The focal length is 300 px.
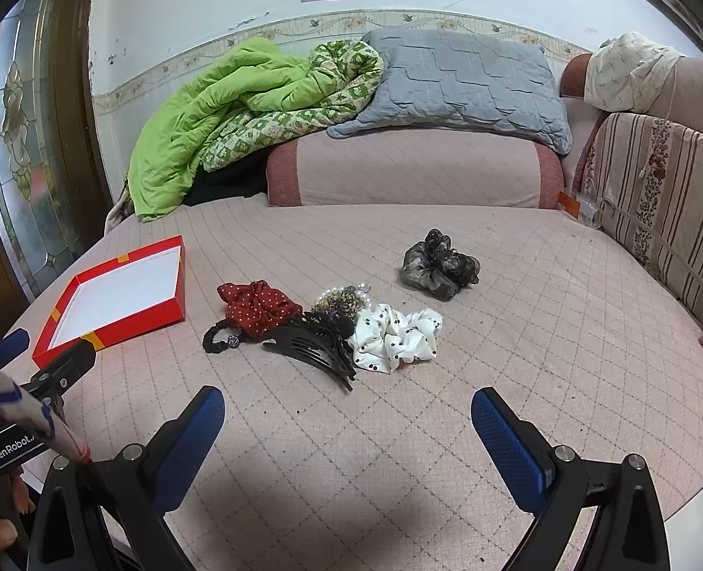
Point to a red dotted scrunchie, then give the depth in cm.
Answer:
[259, 307], 31.0 cm

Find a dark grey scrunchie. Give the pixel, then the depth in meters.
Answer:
(439, 269), 0.349 meters

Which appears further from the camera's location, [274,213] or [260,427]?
[274,213]

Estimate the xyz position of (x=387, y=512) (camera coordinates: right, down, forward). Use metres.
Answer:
(0.024, 0.144, 0.148)

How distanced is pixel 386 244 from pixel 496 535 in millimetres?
422

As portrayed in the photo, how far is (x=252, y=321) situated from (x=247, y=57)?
2.586 feet

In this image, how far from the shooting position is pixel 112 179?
3.060 ft

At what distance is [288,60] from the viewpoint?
2.160 feet

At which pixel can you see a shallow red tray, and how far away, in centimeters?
(170, 307), 30.6 centimeters

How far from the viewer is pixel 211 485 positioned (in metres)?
0.160

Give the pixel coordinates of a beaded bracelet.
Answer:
[339,300]

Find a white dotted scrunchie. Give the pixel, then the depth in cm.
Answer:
[395, 339], 24.7 cm

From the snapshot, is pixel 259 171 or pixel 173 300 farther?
pixel 259 171

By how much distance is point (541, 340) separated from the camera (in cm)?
26.9

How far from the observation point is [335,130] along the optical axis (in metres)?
0.658

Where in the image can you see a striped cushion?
(679, 201)

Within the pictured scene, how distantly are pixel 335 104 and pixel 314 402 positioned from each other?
67.4 cm

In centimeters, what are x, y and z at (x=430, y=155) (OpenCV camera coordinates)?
(18.6, -31.1, 64.4)

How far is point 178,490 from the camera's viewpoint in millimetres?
59

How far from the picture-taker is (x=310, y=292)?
1.225 feet

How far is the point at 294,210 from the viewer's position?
25.97 inches

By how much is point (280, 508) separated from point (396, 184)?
67.0 cm
